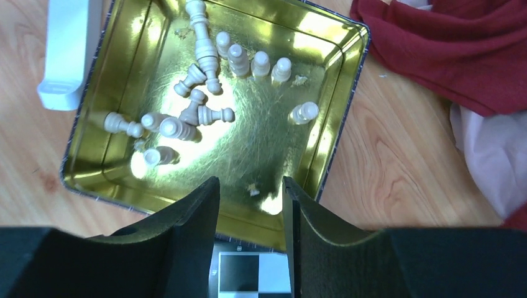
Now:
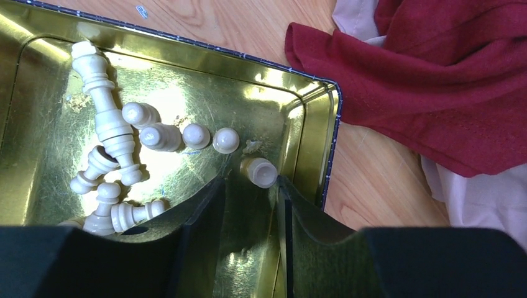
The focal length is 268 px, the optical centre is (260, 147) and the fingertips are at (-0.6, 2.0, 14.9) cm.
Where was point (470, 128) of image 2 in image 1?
[489, 75]
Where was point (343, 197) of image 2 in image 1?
[379, 133]
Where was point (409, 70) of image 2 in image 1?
[445, 25]
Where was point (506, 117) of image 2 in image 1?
[520, 67]
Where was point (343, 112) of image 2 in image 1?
[390, 58]
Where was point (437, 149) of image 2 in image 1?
[461, 93]
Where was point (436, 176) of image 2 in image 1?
[460, 126]
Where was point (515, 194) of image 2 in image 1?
[526, 140]
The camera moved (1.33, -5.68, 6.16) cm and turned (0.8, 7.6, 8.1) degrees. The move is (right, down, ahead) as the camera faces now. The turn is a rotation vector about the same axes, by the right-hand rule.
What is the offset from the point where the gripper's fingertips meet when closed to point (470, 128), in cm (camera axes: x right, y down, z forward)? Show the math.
Match in image 1: (489, 75)
Lens distortion: small
Without the rotation = (489, 75) rotated by (-0.8, -7.6, -8.1) degrees = (422, 59)
Parallax in y = 59 - 128 = -69 px
Pixels from centre = 59 - 147 = -88 px
Depth = (focal length · move down - pixels from centre · move ahead) / parallax = (268 · (-5.68) - (-88) · 6.16) / (-69) = (-1522.24 - (-542.08)) / (-69) = -980.16 / (-69) = 14.2 cm
Right of the camera ≈ 11.3 cm
Down from the camera ≈ -1.0 cm
Offset = (right, down, depth) - fingertips = (11.3, -1.0, 14.2) - (-0.6, 2.0, 14.9) = (11.9, -3.0, -0.7) cm
Would closing now pinch that exact spot? no
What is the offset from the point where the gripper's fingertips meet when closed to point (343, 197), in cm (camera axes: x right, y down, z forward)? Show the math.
Match in image 1: (379, 133)
Lens distortion: small
Without the rotation = (379, 133) rotated by (-0.8, -7.6, -8.1) degrees = (336, 124)
Parallax in y = 124 - 197 = -73 px
Pixels from centre = 124 - 147 = -23 px
Depth = (focal length · move down - pixels from centre · move ahead) / parallax = (268 · (-5.68) - (-23) · 6.16) / (-73) = (-1522.24 - (-141.68)) / (-73) = -1380.56 / (-73) = 18.9 cm
Right of the camera = (x - centre x) · depth / focal length = (343 - 260) · 18.9 / 268 = 5.9 cm
Down from the camera = (y - centre y) · depth / focal length = (197 - 147) · 18.9 / 268 = 3.5 cm
Offset = (right, down, depth) - fingertips = (5.9, 3.5, 18.9) - (-0.6, 2.0, 14.9) = (6.5, 1.5, 4.0) cm
Would closing now pinch that exact spot? no
